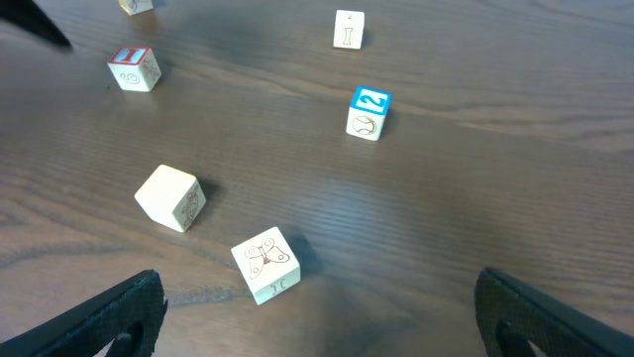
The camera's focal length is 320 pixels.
Take the plain cream cube at (349, 19) as the reference point: in the frame, is the butterfly cube at (170, 197) up or down from it?
down
Which way, left or right, should the butterfly cube at (170, 197) be dragged across the image to reach the plain cream cube at (349, 19)?
right
Is the white butterfly block at (264, 258) to the left of the tool center point of the end effector?
yes
For reaching the plain cream cube at (349, 19), does the white butterfly block at (264, 258) go up or down in the picture?
up
